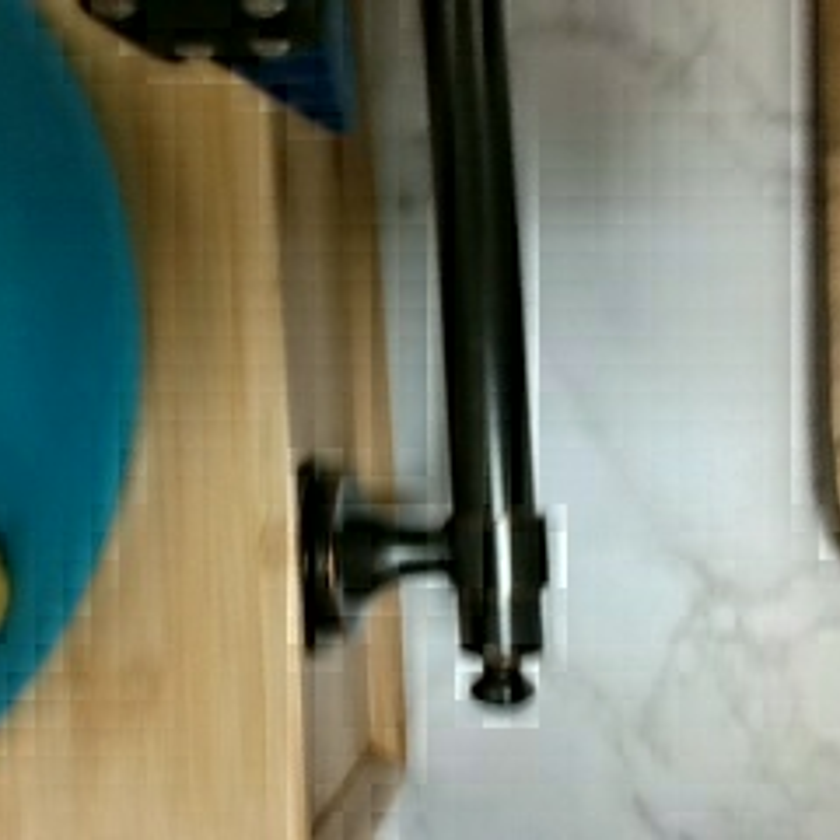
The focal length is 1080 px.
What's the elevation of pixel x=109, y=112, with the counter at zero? 0.130 meters
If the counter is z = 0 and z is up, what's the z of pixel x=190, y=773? 0.129 meters
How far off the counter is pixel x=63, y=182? 0.148 meters
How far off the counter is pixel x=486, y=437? 0.090 meters
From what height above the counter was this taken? 0.352 meters
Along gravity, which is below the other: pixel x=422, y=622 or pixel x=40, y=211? Pixel x=422, y=622
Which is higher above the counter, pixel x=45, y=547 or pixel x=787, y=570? Pixel x=45, y=547
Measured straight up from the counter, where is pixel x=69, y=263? 0.146 meters
